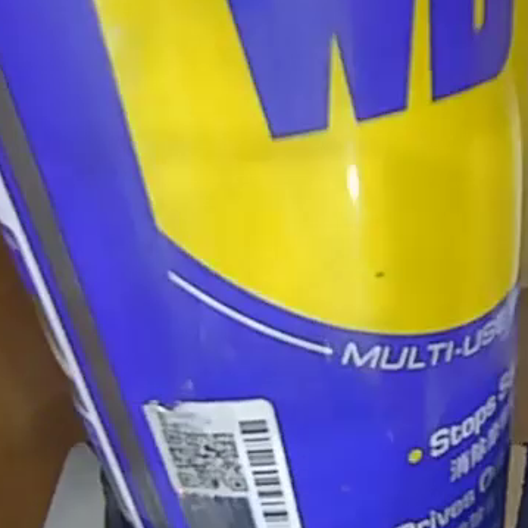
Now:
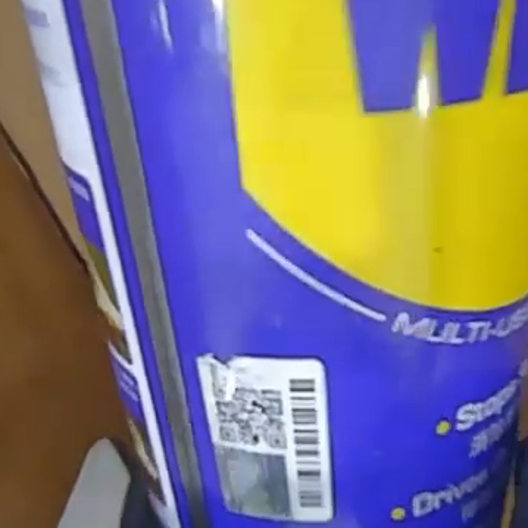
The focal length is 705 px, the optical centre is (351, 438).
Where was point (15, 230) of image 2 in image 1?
hidden
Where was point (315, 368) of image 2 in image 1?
moved
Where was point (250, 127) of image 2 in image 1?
moved
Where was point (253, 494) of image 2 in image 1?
moved
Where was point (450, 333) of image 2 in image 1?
moved
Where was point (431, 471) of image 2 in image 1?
moved
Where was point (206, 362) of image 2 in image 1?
moved
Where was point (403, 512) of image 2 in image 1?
moved
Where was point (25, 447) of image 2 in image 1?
out of view
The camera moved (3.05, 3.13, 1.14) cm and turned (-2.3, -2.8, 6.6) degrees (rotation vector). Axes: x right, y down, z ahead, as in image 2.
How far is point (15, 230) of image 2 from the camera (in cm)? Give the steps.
Same point in image 1: hidden, so can't triangulate
Depth ~ 14.6 cm
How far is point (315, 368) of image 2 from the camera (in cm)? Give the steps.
Same point in image 1: it moved, so can't triangulate
Depth ~ 7.7 cm
